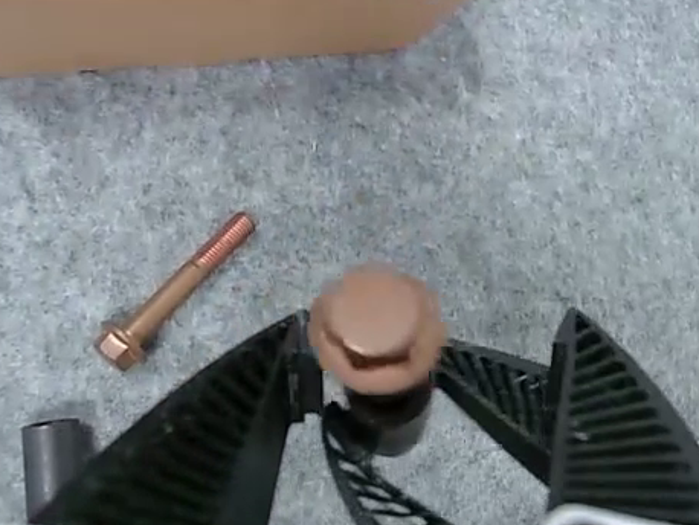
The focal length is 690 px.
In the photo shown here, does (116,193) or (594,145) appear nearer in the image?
(116,193)

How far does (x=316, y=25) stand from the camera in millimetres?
267

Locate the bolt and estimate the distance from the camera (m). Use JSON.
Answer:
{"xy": [371, 315], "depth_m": 0.113}

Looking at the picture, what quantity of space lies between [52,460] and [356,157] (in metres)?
0.167

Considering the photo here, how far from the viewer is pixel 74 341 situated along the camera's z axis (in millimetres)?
256

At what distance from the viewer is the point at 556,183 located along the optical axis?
0.341 metres

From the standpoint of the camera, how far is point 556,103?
0.352 metres

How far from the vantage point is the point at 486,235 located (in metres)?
0.321

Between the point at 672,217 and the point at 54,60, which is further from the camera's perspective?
the point at 672,217

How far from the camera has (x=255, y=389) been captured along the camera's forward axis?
0.362ft

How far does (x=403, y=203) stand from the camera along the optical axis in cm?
31.0

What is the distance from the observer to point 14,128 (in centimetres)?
26.2

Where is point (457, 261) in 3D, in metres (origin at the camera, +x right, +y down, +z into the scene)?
(0.049, 0.000, 0.313)

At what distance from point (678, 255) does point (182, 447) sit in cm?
32.5

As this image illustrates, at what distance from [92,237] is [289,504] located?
0.126m

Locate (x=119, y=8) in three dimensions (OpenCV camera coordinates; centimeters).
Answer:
(-7.2, -8.0, 21.4)

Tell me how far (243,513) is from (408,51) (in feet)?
0.898

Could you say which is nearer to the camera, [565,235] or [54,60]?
[54,60]
